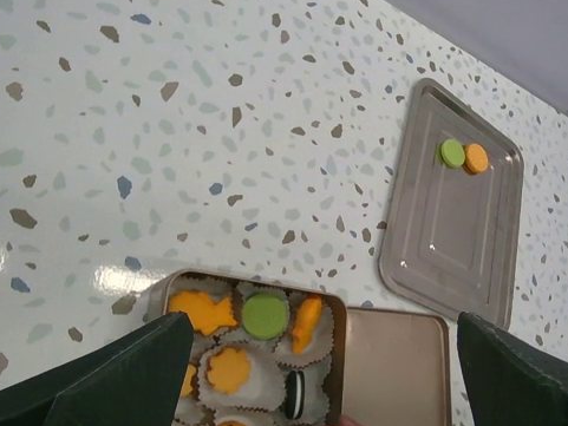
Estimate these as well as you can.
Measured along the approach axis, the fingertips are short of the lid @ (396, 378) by 0.170 metres.
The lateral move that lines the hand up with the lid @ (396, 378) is 0.069 metres to the right.
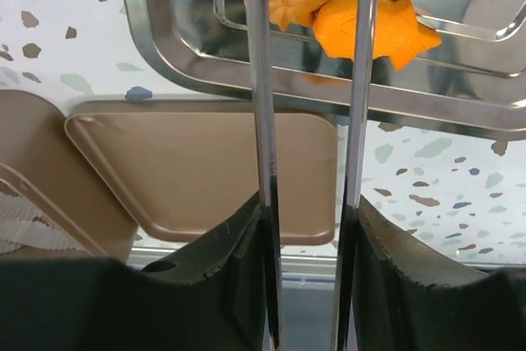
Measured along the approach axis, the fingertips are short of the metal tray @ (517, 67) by 0.091 metres.
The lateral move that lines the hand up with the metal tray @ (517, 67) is 0.118 metres to the right.
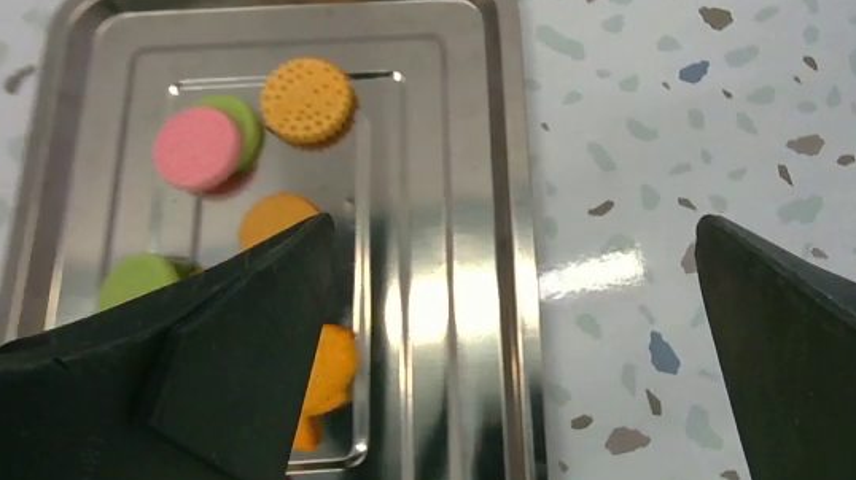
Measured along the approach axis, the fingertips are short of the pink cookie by 0.124 metres.
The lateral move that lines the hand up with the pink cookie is 0.162 metres to the left.
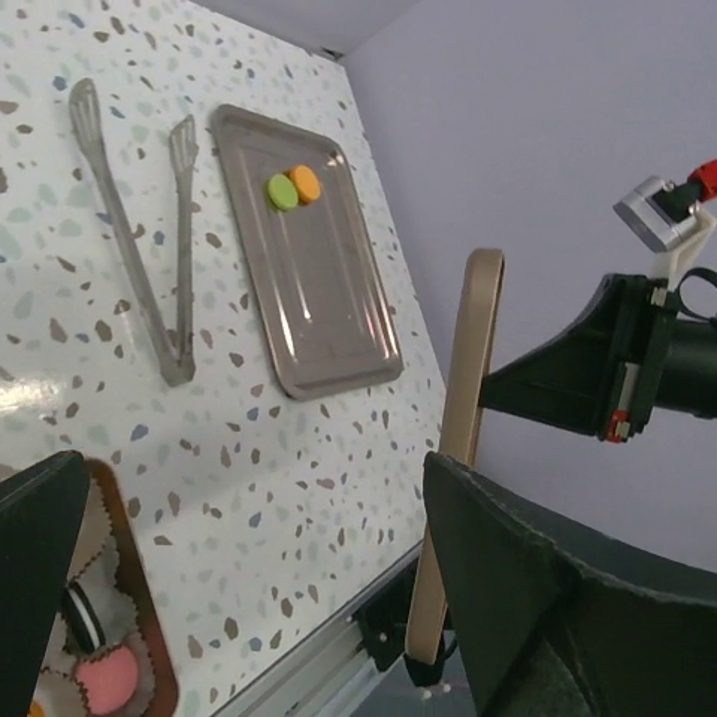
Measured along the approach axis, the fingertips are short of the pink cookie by 0.020 metres.
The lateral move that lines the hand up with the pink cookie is 0.108 metres to the left.
